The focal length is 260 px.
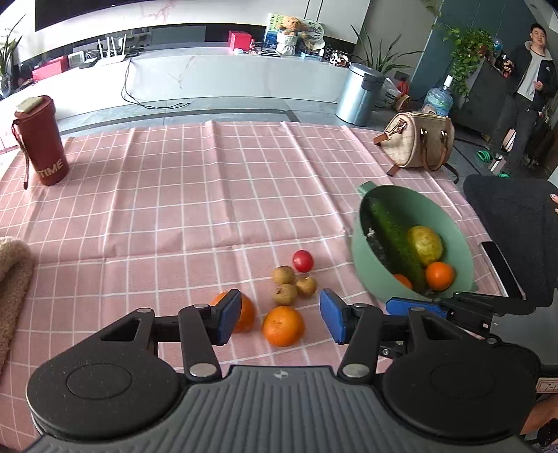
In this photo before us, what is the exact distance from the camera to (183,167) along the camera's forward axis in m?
0.425

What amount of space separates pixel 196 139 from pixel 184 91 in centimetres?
125.6

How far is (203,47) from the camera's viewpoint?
1.395 m

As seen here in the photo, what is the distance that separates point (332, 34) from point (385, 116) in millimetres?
807

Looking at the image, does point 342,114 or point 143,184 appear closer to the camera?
point 143,184

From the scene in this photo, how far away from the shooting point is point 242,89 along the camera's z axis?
1.540m

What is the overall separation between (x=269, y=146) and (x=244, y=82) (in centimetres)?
130.3

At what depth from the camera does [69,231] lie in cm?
29.5

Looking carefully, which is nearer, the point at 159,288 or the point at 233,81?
the point at 159,288

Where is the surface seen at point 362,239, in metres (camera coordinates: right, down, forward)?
(0.094, 0.007, 0.289)

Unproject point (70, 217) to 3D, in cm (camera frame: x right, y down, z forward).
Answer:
(-33.2, -2.5, 31.2)

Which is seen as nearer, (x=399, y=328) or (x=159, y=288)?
(x=399, y=328)

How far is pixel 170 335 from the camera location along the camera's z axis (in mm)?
86

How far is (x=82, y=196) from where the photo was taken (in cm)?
33.9

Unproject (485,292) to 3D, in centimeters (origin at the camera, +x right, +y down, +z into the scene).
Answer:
(39.7, 11.6, 37.8)

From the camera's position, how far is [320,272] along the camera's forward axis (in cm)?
34.5

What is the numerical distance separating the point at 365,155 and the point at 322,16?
1.654 metres

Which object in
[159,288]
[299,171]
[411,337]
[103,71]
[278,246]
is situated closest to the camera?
[411,337]

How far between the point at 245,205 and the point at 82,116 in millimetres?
1628

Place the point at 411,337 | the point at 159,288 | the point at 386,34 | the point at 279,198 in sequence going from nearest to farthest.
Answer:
the point at 411,337
the point at 159,288
the point at 279,198
the point at 386,34

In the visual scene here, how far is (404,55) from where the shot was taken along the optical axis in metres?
1.769

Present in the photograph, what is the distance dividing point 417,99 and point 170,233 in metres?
2.771

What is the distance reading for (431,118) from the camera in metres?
0.520
